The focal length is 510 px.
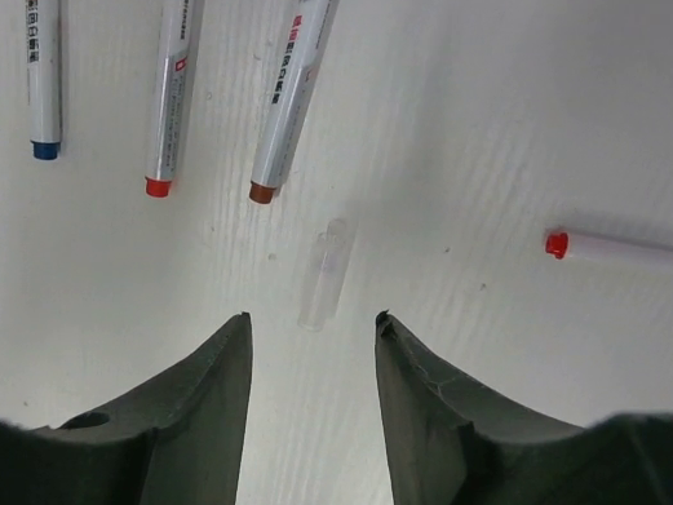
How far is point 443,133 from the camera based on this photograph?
0.181 m

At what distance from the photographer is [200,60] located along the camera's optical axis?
183 millimetres

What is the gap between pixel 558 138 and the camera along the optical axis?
17.6cm

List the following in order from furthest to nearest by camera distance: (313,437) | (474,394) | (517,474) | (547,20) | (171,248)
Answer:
(313,437), (171,248), (547,20), (474,394), (517,474)

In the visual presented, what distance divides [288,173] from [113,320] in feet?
0.366

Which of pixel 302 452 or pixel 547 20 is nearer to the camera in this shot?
pixel 547 20

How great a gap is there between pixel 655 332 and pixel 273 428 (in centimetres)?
16.8

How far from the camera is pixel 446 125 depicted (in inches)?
7.08

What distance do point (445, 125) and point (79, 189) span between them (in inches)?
5.90

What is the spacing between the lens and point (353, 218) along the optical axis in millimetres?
196

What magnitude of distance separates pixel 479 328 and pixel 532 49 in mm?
105

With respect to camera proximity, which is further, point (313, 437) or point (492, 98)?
point (313, 437)

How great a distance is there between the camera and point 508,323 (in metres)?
0.203

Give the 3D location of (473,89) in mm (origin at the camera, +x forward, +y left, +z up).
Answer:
(174, -47, 55)

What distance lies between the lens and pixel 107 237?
0.214m

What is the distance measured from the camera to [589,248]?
0.183 meters

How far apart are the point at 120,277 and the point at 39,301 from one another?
0.156ft

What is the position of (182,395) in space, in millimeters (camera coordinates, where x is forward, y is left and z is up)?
(85, 26, -25)

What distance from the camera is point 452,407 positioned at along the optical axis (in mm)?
80

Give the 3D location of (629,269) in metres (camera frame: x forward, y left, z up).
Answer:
(0.189, -0.108, -0.006)

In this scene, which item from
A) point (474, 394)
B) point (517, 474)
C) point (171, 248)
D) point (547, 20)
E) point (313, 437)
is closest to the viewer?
point (517, 474)

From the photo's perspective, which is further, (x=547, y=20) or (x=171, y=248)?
(x=171, y=248)

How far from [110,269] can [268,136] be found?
98 millimetres
